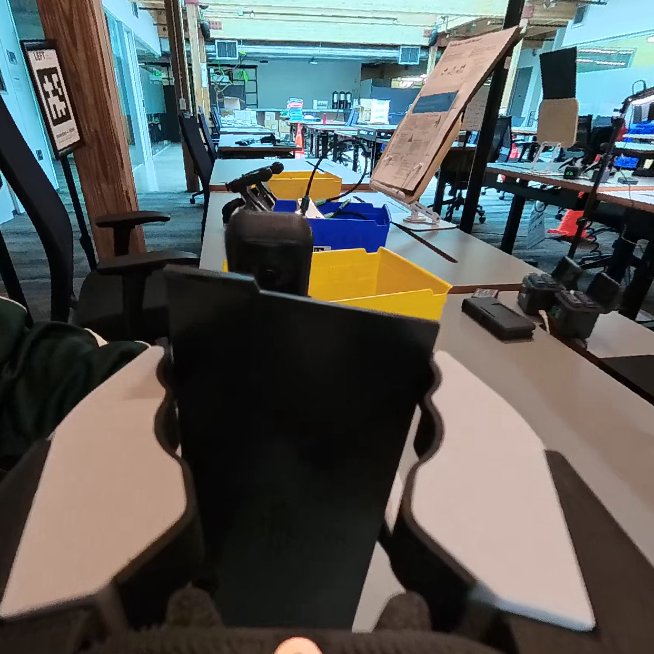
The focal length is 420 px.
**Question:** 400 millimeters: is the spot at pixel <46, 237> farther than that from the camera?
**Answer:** yes

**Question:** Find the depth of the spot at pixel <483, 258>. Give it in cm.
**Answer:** about 108.4 centimeters

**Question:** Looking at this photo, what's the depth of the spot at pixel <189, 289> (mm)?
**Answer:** about 111 millimeters

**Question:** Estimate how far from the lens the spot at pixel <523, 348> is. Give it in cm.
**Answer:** about 66.9 centimeters

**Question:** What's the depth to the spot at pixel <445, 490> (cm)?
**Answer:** about 7.8 centimeters

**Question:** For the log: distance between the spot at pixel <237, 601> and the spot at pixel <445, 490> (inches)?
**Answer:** about 4.4 inches

